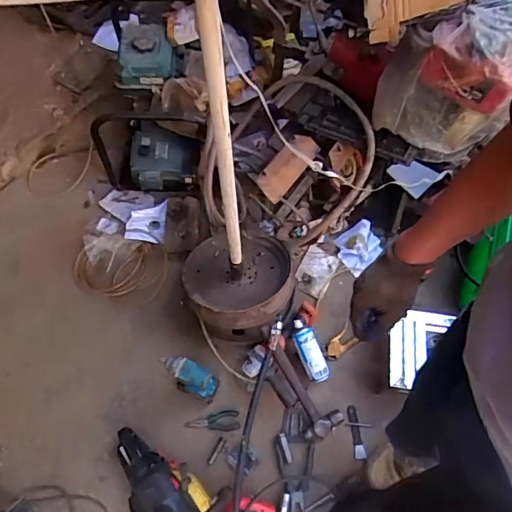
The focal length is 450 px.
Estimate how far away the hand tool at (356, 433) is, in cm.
134.5
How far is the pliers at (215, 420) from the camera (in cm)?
134.2
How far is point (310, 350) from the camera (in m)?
1.350
